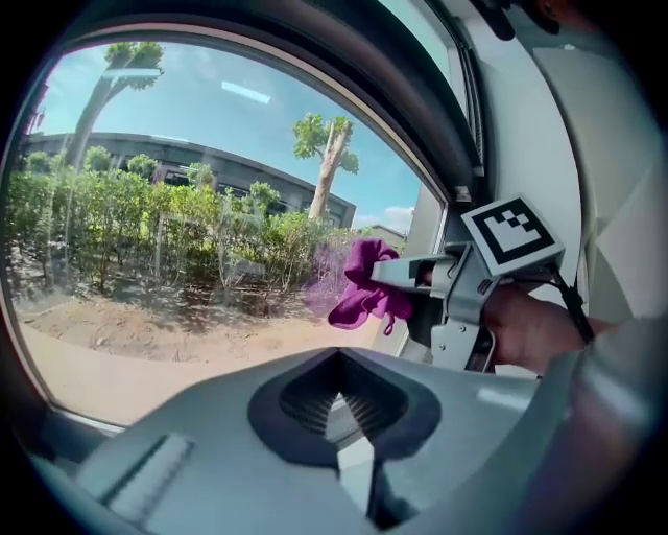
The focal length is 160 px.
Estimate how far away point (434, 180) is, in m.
0.299
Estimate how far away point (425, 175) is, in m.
0.294
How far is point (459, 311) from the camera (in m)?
0.104
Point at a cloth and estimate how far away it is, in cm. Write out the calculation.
Pixel: (365, 288)
Opposite edges: (347, 279), (410, 300)
Span in the image = sqrt((410 - 347)**2 + (300 - 279)**2) = 66 px
Real span ~ 8.7 cm
Depth = focal length * real span / span in the image = 160 * 8.7 / 66 = 21.1 cm
